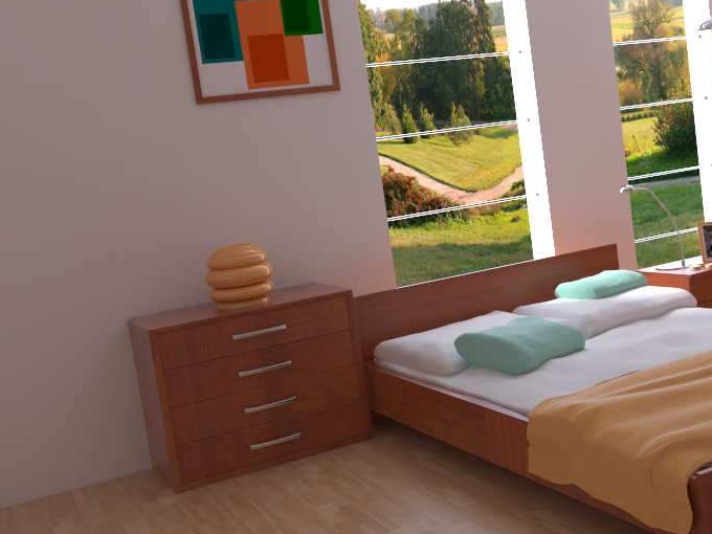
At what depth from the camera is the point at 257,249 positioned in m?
3.68

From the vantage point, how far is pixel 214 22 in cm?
385

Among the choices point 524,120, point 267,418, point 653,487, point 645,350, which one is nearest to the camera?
point 653,487

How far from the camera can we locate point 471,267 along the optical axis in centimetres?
674

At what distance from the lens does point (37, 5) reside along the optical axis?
3587mm

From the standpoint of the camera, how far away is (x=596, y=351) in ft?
11.0

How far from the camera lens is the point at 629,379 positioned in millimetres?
2840

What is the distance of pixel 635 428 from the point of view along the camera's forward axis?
2425mm

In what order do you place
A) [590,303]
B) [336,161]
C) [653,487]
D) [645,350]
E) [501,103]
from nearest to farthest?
[653,487], [645,350], [590,303], [336,161], [501,103]

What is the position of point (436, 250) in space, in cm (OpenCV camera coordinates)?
(58, -12, 666)

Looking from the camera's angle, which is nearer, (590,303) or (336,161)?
(590,303)

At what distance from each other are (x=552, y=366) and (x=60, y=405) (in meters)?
1.91

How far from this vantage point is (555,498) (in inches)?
113

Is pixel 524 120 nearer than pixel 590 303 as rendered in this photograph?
No

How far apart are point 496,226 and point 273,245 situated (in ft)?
10.2

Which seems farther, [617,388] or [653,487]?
[617,388]

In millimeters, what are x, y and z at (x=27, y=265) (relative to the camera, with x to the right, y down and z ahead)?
(-1253, -6, 3615)

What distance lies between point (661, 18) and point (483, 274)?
3647 millimetres

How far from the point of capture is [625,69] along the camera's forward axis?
6799 mm

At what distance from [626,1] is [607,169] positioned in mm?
2606

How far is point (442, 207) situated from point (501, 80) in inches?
40.4

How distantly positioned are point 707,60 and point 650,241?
2.17m

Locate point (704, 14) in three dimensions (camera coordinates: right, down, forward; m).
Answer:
(1.90, -1.38, 4.98)
